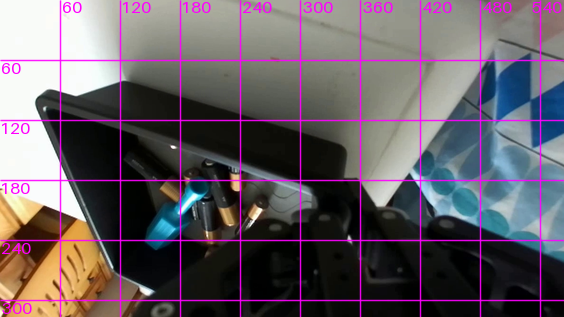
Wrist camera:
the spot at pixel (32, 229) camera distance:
101 cm.
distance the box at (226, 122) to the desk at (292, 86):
4 cm.
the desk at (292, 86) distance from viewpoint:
18 cm.
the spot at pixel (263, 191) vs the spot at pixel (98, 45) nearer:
The spot at pixel (98, 45).
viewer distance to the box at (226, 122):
19 cm.
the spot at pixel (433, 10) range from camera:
14 cm.
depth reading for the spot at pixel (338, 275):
9 cm.
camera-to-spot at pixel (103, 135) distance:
22 cm.
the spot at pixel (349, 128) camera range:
19 cm.
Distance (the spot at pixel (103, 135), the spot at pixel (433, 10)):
19 cm.
